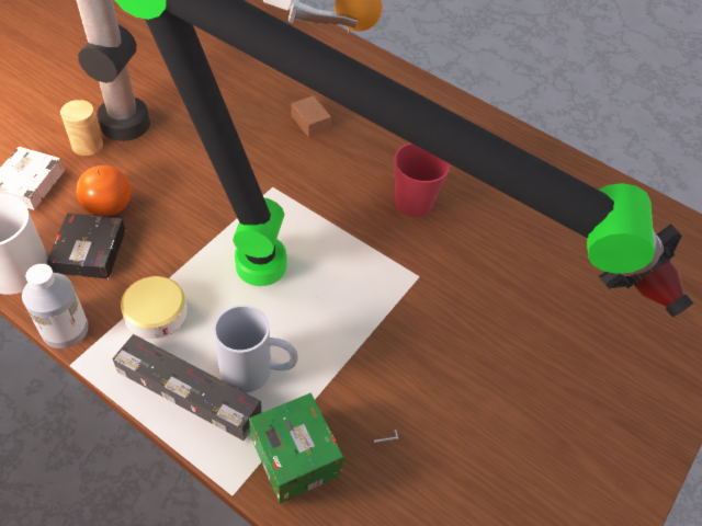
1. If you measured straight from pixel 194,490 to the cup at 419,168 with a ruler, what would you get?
99.7 centimeters
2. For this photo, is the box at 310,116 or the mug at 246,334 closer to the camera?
The mug
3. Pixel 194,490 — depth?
168.7 centimeters
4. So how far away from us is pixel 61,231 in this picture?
103.8 centimeters
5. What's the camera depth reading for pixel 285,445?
83.3 centimeters
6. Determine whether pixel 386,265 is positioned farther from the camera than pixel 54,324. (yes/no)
Yes
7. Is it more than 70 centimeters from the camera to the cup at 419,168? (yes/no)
Yes
